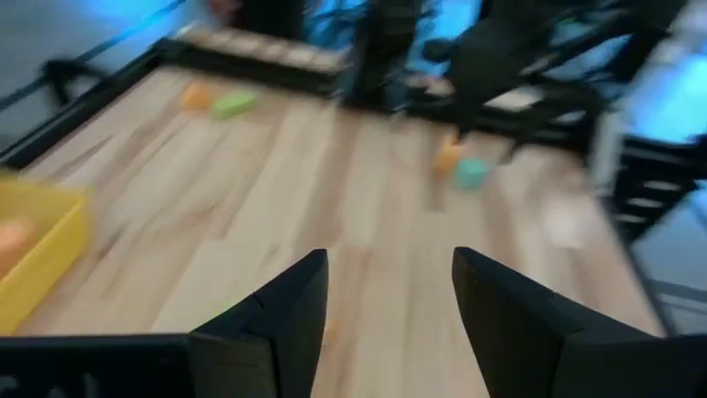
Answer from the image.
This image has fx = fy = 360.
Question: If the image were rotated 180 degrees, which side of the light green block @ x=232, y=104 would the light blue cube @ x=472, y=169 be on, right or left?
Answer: left

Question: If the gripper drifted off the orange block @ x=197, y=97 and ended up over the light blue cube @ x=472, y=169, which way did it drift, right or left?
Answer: right

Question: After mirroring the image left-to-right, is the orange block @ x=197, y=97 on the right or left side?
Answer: right

